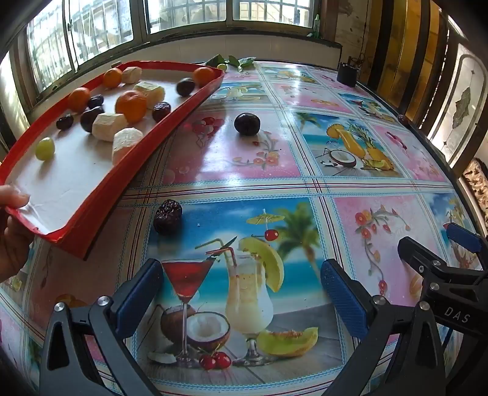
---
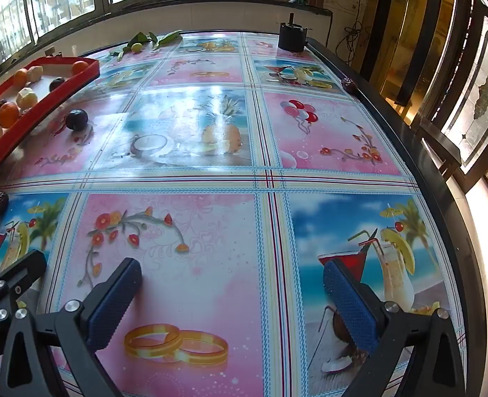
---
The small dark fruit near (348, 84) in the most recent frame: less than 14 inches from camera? yes
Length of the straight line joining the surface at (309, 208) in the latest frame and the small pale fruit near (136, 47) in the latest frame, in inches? Roughly 18.8 inches in a straight line.
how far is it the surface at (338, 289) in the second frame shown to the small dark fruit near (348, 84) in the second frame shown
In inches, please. About 11.1 inches, straight-line.
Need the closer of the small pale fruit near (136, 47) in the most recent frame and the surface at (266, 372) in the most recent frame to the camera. Going with the surface at (266, 372) in the most recent frame.
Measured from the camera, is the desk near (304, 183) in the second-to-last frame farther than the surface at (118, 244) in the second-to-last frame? yes
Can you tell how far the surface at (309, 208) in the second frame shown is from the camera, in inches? Close to 5.4 inches.
